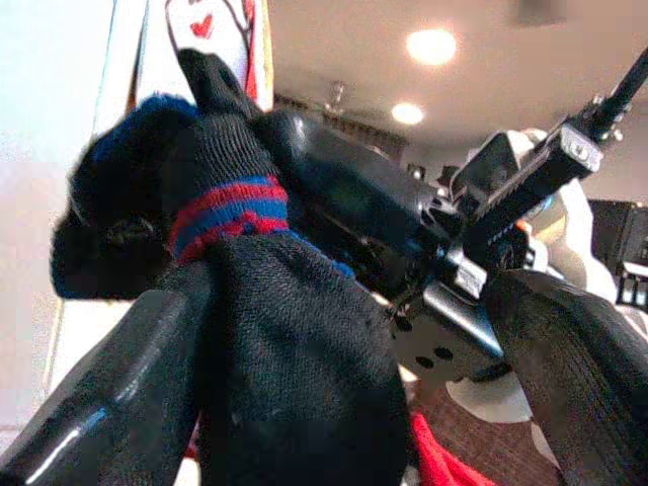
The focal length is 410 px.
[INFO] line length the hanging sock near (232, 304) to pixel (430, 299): 2.1 inches
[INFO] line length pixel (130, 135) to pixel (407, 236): 3.1 inches
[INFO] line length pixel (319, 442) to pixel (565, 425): 1.7 inches
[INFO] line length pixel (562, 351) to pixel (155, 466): 2.8 inches
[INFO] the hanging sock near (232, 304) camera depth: 3.2 inches
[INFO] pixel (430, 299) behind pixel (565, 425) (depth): 1.5 inches
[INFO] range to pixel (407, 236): 4.4 inches
